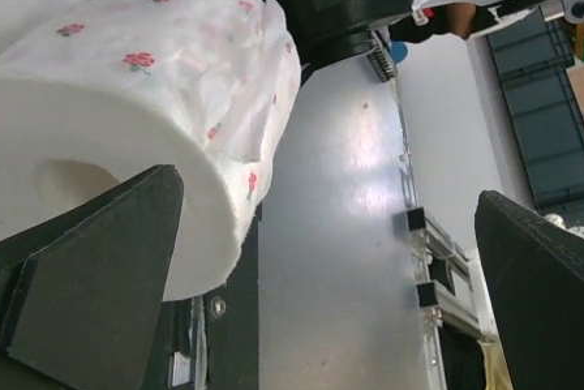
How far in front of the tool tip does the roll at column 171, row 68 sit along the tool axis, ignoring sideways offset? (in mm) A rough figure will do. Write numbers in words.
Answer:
forty-six millimetres
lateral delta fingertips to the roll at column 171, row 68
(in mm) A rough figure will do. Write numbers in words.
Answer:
left by fifty-one millimetres
